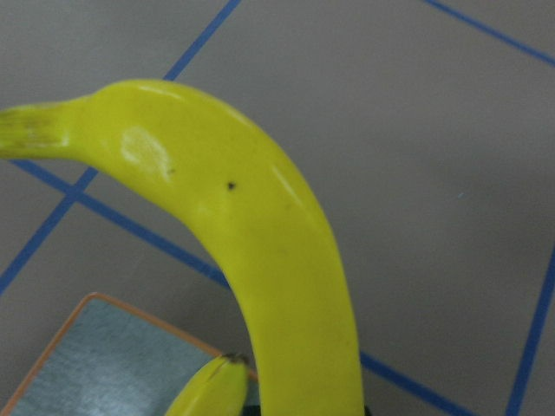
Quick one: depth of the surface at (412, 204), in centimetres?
37.3 centimetres.

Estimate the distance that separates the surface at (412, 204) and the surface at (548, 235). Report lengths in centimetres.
13.2 centimetres.

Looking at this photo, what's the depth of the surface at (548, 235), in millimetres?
376 millimetres.

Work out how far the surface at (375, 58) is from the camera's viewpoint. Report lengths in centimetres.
42.5 centimetres.

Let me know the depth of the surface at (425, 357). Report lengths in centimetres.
32.9 centimetres.

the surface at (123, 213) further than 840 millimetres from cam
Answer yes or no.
No.

